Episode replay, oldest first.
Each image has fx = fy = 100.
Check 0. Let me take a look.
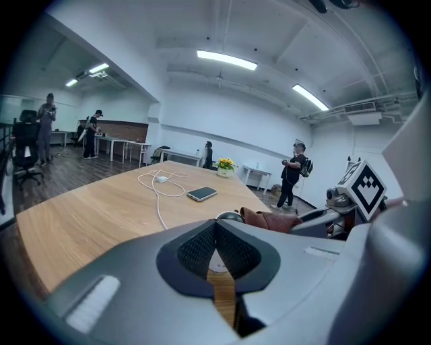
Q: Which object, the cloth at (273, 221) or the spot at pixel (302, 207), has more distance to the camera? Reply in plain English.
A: The spot at pixel (302, 207) is further away.
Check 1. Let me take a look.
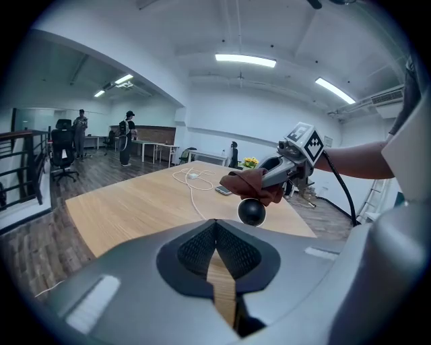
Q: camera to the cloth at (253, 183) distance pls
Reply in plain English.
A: It's about 22 centimetres away.
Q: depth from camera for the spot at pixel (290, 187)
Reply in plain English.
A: Approximately 258 centimetres.
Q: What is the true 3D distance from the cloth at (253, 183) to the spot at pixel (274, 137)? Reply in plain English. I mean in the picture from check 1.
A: That's roughly 326 centimetres.
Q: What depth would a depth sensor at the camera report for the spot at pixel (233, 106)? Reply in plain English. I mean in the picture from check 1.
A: Approximately 285 centimetres.
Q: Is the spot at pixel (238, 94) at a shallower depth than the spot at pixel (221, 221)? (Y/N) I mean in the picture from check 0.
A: N
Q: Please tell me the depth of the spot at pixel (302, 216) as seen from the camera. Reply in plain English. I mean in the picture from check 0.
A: The spot at pixel (302, 216) sits about 16 centimetres away.
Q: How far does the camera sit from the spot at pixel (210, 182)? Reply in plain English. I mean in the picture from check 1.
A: 60 centimetres from the camera.
